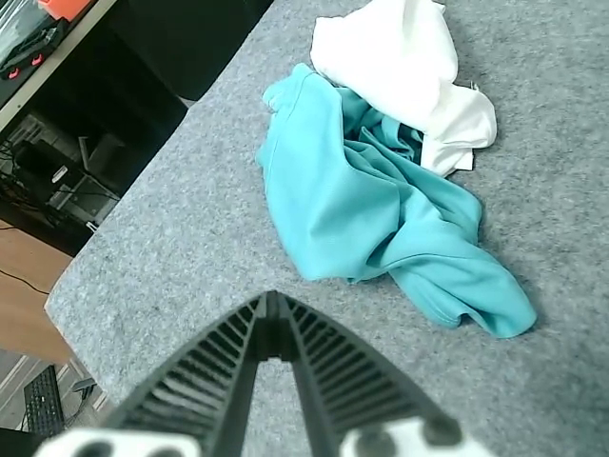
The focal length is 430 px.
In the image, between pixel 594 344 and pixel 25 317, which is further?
pixel 25 317

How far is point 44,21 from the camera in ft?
3.142

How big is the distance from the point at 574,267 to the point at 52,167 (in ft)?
5.051

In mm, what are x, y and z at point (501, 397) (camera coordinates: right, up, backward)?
(100, -84, -217)

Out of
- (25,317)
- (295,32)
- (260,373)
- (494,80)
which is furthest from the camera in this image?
(25,317)

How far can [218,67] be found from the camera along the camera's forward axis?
757mm

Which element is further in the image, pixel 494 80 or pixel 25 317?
pixel 25 317

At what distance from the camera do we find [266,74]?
45.5cm

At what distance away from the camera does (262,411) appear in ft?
0.889

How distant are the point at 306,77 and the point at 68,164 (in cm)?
132.0

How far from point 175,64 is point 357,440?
91.9 cm

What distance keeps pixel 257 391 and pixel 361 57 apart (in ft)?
0.807

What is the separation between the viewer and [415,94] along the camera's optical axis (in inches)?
10.96

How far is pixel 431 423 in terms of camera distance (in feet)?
0.254

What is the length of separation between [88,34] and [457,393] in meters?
0.960

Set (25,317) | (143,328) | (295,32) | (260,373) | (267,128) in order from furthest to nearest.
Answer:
(25,317) > (295,32) > (267,128) > (143,328) > (260,373)

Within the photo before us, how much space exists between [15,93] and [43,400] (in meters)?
1.064

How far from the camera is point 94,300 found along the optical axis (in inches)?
15.66

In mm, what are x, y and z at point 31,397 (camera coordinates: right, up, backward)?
(-936, -576, -1481)

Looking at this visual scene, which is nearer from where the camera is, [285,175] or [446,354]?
[446,354]

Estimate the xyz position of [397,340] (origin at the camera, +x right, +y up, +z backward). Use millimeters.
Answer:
(56, -65, -255)

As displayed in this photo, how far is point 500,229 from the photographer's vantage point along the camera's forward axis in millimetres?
261

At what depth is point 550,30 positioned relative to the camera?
1.043 ft
